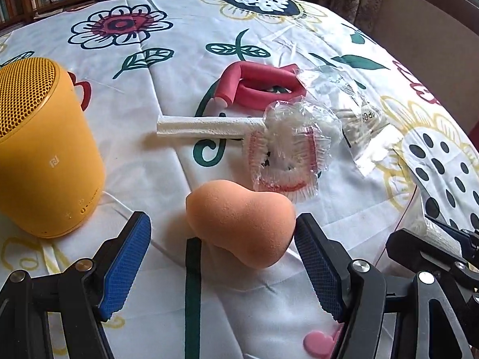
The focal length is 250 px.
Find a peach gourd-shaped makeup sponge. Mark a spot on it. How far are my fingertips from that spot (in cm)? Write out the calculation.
Where the fingertips would meet: pixel (220, 214), depth ≈ 13.1 cm
Peach gourd-shaped makeup sponge: pixel (241, 223), depth ≈ 10.4 cm
Forward = object depth - fingertip depth = 10.4 - 13.1 = -2.7 cm
Right of the fingertips ≈ 0.9 cm
Down from the fingertips ≈ -0.3 cm
Distance = sqrt(forward^2 + right^2 + down^2) = sqrt((-2.7)^2 + 0.9^2 + (-0.3)^2) = 2.9 cm
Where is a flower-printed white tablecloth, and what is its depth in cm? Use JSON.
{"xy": [180, 38], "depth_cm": 26.7}
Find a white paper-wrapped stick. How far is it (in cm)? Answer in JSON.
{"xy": [204, 128], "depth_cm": 16.6}
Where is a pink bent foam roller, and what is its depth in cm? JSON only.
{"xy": [257, 86], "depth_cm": 19.9}
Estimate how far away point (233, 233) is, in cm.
10.5
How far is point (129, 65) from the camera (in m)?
0.223
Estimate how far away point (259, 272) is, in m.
0.118
